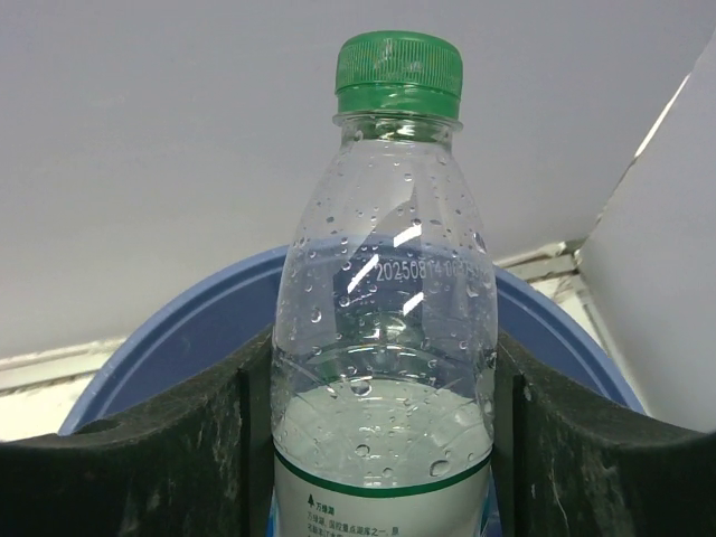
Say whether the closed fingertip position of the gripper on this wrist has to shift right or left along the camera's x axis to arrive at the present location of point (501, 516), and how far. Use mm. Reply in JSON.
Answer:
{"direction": "right", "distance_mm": 26}

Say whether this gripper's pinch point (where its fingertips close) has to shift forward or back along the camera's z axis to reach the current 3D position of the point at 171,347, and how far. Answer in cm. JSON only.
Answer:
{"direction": "forward", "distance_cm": 8.3}

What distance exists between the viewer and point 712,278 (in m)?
0.391

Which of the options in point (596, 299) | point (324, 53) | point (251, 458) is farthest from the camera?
point (596, 299)

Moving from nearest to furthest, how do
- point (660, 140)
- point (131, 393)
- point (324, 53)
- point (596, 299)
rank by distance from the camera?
point (131, 393) → point (324, 53) → point (660, 140) → point (596, 299)

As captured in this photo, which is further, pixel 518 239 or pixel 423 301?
pixel 518 239

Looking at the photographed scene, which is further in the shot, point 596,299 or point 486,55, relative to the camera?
point 596,299

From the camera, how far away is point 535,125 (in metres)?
0.394

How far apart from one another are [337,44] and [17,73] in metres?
0.172

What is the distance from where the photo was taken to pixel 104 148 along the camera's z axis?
32.4cm

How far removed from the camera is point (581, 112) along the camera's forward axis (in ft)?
1.286

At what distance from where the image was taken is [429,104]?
0.116m

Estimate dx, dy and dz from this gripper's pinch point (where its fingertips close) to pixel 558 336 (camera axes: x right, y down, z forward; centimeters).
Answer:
(8.8, 1.3, 7.3)

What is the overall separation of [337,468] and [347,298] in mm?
36

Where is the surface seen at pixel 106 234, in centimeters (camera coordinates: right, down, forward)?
(-19.2, -2.6, 39.3)

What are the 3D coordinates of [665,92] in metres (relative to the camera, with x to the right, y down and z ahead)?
(0.265, -0.152, 0.392)

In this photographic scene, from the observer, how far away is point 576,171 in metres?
0.460

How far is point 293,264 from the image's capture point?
121 mm

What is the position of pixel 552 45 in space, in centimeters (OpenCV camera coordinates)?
(13.6, -15.7, 32.8)

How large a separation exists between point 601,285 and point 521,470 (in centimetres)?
53.5

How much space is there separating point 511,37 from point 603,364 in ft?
0.747

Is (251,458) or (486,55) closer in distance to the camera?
(251,458)

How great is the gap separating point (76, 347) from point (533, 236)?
50.5 centimetres

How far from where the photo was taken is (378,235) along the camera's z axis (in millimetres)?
110

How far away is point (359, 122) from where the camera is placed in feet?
0.394

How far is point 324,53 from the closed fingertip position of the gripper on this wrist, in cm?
21.5
